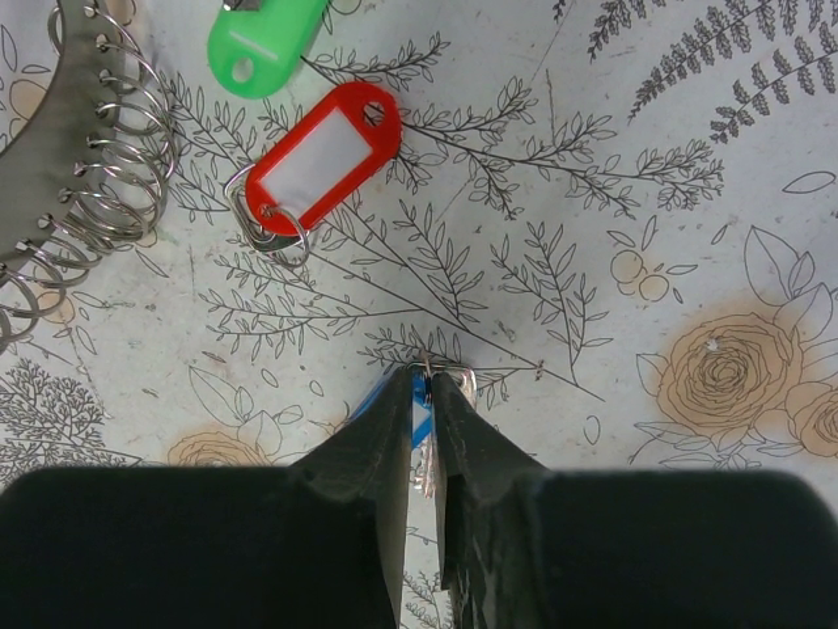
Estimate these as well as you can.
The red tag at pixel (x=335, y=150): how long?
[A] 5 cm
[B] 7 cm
[A] 5 cm
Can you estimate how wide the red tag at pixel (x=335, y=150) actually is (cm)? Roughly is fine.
2 cm
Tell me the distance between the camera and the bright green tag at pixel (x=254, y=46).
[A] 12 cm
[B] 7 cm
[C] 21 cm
[A] 12 cm
